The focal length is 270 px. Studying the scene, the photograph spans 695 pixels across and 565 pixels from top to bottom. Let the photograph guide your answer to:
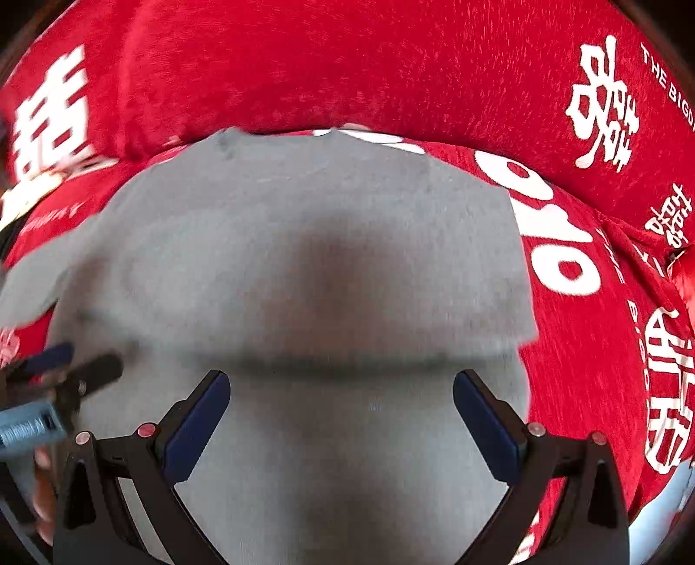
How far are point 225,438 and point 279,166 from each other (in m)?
0.23

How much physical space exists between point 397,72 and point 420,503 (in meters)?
0.33

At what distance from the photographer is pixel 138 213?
196mm

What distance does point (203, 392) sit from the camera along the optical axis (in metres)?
0.09

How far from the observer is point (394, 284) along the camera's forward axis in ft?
0.52

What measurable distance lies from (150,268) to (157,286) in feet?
0.07

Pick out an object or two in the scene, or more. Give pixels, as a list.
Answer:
- pale floor strip (677, 487)
- red blanket (391, 65)

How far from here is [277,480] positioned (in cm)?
11.6

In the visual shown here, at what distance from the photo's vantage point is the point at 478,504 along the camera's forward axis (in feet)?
0.35

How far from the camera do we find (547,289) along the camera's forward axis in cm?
17.7

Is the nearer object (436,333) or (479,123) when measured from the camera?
(436,333)

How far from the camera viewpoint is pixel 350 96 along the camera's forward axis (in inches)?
8.39

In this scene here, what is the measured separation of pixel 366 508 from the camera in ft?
0.36

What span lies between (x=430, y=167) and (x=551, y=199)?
0.588 ft

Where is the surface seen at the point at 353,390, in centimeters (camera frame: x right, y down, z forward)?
(0.6, 5.0, 13.7)

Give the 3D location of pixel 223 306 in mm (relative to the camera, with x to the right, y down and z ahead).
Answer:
(-73, 6, 154)

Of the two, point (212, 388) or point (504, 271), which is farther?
point (504, 271)

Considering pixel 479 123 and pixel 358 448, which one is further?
pixel 479 123
